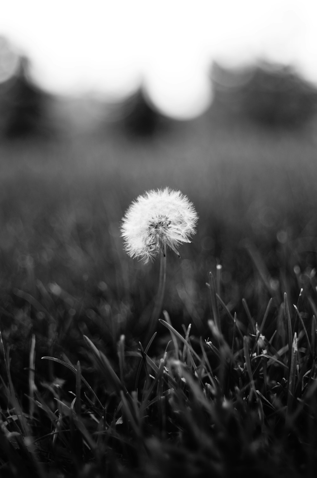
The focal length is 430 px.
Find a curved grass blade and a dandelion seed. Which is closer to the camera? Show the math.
Curved grass blade: at (75, 373), depth ~ 21.6 cm
Dandelion seed: at (158, 224), depth ~ 24.8 cm
Compare the depths: 21.6 < 24.8
Answer: curved grass blade
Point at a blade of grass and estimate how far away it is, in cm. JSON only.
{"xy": [291, 376], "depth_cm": 21.0}
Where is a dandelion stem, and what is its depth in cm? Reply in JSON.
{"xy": [158, 295], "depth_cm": 26.1}
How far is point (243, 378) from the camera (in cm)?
23.0
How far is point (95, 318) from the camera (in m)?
0.324
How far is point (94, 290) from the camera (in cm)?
37.4
